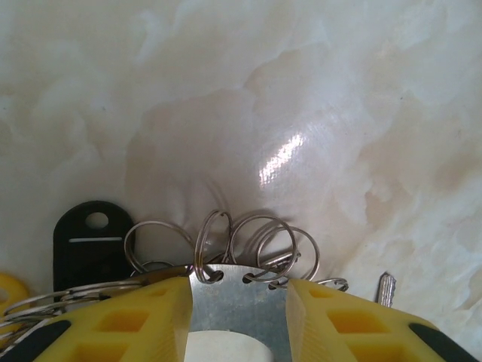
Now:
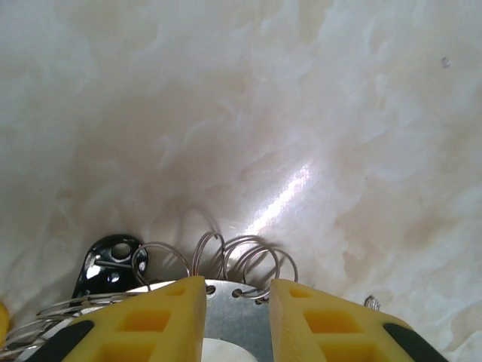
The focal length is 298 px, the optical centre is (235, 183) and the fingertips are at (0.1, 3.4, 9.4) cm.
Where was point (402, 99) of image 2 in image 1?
out of view
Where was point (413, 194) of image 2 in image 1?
[451, 122]
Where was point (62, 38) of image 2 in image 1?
out of view
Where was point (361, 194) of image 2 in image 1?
[393, 118]
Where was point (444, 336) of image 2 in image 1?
[461, 293]
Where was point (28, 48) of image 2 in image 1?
out of view
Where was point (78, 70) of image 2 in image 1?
out of view
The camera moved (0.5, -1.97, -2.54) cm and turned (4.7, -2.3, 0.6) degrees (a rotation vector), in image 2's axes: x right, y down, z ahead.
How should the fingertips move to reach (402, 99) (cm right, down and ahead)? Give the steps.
Match in image 1: out of view, so can't triangulate
Estimated depth ≈ 12.2 cm
Right of the camera = (x - centre x) * depth / focal length = (402 - 235) * 12.2 / 298 = 6.8 cm
Down from the camera = (y - centre y) * depth / focal length = (99 - 183) * 12.2 / 298 = -3.4 cm
Offset = (right, down, depth) - fingertips = (6.8, -3.4, 12.2) - (0.1, 3.4, 9.4) = (6.7, -6.8, 2.8) cm
Between the fingers? no
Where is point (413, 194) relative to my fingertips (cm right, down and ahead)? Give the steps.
Match in image 1: (451, 122)
Lens distortion: small
Without the rotation = (451, 122) rotated by (-4.7, 2.3, -0.6) degrees = (466, 143)
Disparity in x = 466 - 413 = 53 px
Pixels from centre = 466 - 235 = 231 px
Depth = (focal length * move right - pixels from centre * move ahead) / disparity = (298 * 0.5 - 231 * (-2.54)) / 53 = (149 - (-586.74)) / 53 = 735.74 / 53 = 13.9 cm
Right of the camera = (x - centre x) * depth / focal length = (413 - 235) * 13.9 / 298 = 8.3 cm
Down from the camera = (y - centre y) * depth / focal length = (194 - 183) * 13.9 / 298 = 0.5 cm
Offset = (right, down, depth) - fingertips = (8.3, 0.5, 13.9) - (0.1, 3.4, 9.4) = (8.2, -2.9, 4.5) cm
Between the fingers? no
